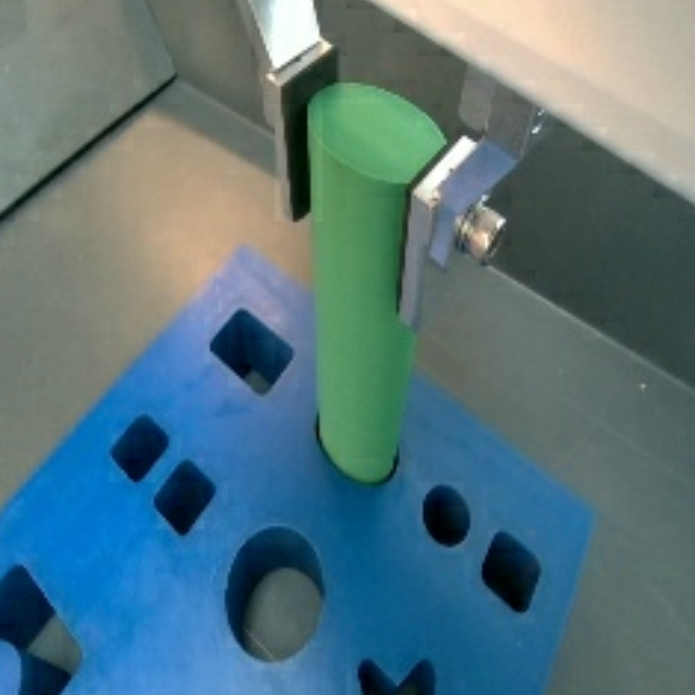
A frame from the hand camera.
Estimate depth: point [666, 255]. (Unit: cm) approximately 28.5 cm
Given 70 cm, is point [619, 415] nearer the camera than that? yes
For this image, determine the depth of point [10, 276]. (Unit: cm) approximately 34.2 cm
